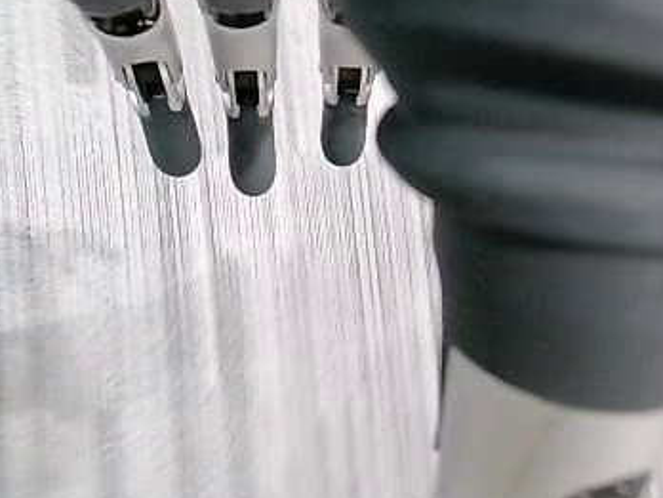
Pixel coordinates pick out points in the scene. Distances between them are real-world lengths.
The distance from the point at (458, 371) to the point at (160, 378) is 0.549 meters.
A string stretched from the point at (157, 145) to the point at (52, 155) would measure 0.444 meters.
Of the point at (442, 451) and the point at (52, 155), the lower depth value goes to the point at (442, 451).
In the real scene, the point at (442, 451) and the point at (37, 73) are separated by 0.596 meters, point to point.
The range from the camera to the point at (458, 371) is 0.072 meters.
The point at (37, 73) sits 0.556 meters from the camera.
